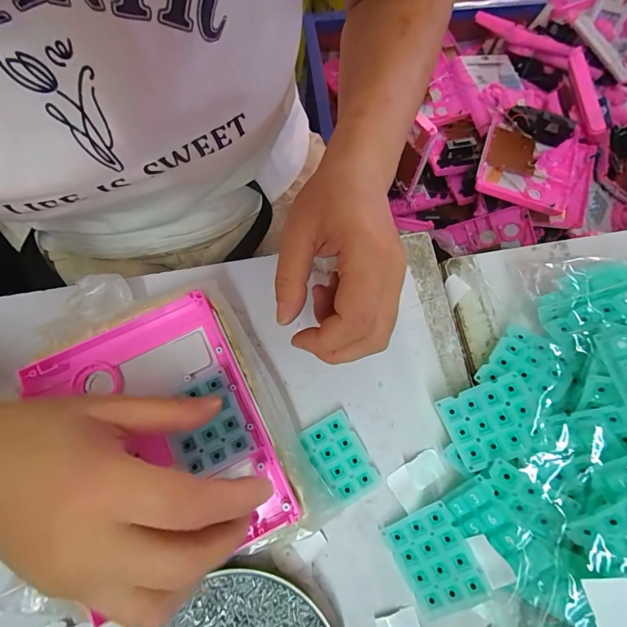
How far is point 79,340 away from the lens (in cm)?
24.6

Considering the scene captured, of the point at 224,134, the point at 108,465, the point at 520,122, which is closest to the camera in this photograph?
the point at 108,465

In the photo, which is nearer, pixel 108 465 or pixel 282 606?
pixel 108 465

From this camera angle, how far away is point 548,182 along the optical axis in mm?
560

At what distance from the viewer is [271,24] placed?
0.204 m

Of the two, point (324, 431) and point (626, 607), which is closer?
point (626, 607)

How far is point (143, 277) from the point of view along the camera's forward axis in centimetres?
29.5

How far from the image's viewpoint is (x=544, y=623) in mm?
232

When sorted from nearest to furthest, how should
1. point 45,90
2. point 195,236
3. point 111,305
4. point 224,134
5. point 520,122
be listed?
point 45,90, point 224,134, point 111,305, point 195,236, point 520,122

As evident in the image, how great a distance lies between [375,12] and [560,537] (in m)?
0.392

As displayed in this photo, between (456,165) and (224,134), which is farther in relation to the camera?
(456,165)

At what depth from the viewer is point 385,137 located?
0.809ft

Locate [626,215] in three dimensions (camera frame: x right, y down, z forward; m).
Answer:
(0.578, -0.183, 0.687)

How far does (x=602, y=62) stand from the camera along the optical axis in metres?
0.678

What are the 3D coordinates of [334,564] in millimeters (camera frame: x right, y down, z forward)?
(14, 177, 257)

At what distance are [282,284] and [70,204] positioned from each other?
14.4 cm

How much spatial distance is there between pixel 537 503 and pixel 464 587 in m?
0.072

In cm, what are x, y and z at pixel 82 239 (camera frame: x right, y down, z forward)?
(-21.4, -6.9, 32.1)

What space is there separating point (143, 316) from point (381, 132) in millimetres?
211

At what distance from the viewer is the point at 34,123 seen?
17.8 centimetres

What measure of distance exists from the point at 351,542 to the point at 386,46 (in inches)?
14.22

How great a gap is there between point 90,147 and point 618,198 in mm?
841

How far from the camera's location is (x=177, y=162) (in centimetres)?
22.1
